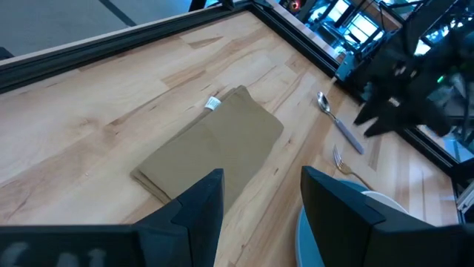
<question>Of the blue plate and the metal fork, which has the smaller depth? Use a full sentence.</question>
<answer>Of the blue plate and the metal fork, the one in front from the camera's view is the blue plate.</answer>
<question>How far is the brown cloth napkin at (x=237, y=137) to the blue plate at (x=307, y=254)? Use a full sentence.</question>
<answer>The real-world distance between the brown cloth napkin at (x=237, y=137) and the blue plate at (x=307, y=254) is approximately 18.6 centimetres.</answer>
